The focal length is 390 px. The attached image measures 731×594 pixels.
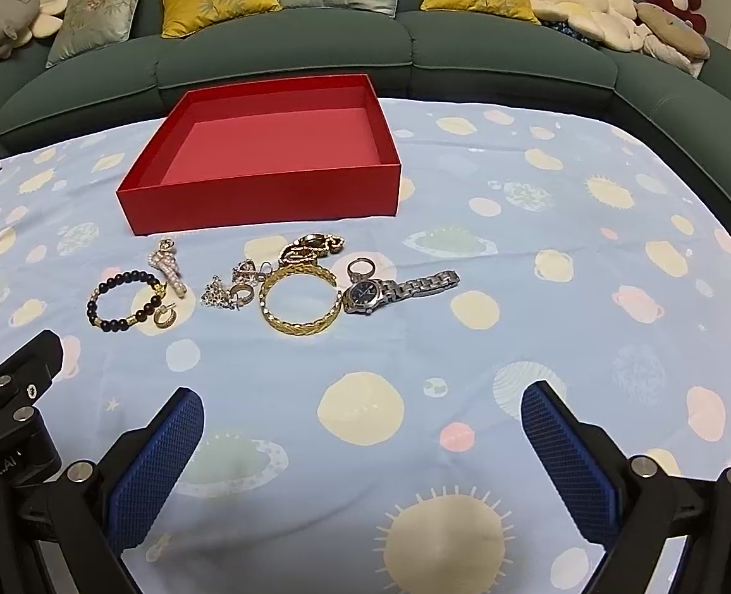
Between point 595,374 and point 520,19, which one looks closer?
point 595,374

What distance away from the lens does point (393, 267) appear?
28.5 centimetres

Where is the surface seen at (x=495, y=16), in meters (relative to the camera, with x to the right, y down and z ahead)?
(0.444, -0.931, 1.003)

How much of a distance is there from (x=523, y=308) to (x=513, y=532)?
153 millimetres

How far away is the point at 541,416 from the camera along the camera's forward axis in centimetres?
9.8

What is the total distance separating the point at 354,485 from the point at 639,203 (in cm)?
41.4

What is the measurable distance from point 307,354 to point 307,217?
0.420 feet

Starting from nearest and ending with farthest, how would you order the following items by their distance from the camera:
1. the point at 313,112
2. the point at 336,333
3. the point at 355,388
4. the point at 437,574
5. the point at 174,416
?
the point at 174,416 → the point at 437,574 → the point at 355,388 → the point at 336,333 → the point at 313,112

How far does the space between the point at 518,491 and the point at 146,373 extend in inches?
9.18

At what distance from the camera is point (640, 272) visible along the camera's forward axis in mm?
286

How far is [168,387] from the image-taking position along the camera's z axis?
215 millimetres

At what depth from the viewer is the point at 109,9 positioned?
0.887 meters

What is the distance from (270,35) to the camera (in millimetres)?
857

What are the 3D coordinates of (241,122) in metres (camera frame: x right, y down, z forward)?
(-0.159, -0.222, 0.444)

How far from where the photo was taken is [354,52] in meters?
0.856

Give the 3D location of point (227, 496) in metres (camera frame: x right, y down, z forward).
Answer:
(-0.071, 0.105, 0.176)

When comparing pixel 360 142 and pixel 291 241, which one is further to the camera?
pixel 360 142

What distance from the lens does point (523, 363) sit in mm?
232

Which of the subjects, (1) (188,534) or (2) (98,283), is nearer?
(1) (188,534)

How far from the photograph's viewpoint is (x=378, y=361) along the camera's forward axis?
234mm

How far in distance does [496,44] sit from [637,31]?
0.972 metres

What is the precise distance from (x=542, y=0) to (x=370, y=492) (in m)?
1.630

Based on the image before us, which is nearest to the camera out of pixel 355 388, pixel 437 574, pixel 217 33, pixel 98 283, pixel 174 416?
pixel 174 416
